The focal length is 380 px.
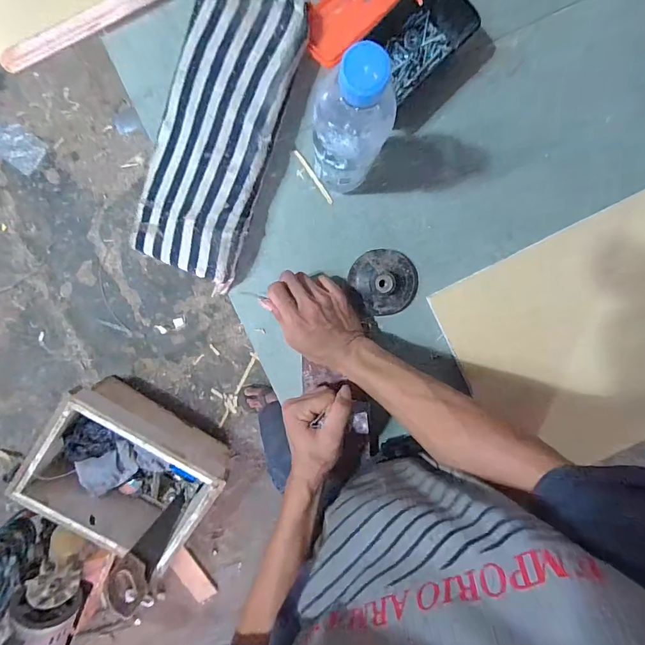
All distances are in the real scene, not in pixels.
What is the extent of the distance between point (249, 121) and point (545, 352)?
0.459 m

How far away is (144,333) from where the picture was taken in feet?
4.301

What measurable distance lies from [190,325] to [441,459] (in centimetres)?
113.1

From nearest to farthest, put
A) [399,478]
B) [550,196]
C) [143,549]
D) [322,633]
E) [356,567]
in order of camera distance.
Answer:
[322,633] → [356,567] → [399,478] → [550,196] → [143,549]

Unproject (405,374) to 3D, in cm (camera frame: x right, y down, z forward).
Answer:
(8.6, 5.4, 39.5)

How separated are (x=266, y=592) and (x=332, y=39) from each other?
0.607m

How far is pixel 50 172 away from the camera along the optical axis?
1243 mm

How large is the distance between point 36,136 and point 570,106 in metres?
1.466

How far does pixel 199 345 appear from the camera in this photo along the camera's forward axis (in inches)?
52.71

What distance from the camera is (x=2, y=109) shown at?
3.953ft

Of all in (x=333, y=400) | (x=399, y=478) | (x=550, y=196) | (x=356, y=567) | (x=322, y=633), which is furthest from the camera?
(x=550, y=196)

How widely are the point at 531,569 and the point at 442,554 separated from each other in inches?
2.56

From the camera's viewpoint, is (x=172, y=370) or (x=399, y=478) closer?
(x=399, y=478)

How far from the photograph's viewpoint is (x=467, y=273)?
49.7 cm

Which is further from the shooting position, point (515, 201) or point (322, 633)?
point (515, 201)

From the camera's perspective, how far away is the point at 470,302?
503mm

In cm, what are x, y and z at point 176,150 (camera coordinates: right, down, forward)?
(-16.9, -19.9, 44.4)

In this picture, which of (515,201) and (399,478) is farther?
(515,201)

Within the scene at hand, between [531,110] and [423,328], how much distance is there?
0.297 m

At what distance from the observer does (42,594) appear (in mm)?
1004

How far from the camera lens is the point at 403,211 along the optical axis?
0.491 metres

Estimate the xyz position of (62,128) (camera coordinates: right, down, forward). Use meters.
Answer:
(-0.832, -0.622, 1.229)

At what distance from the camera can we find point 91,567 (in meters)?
1.183
